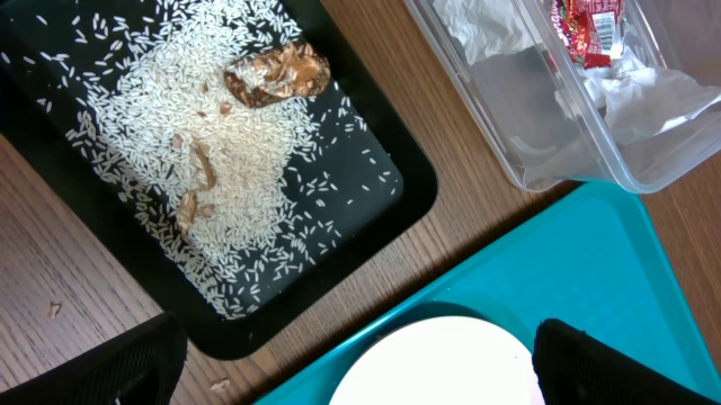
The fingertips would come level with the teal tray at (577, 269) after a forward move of 0.190 m.
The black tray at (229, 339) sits 0.241 m from the camera.
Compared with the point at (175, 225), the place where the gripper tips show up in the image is lower.
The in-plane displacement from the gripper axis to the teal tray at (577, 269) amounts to 0.189 m right and 0.119 m down.
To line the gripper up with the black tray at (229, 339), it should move 0.088 m left and 0.115 m down.
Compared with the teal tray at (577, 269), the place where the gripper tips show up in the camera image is lower.
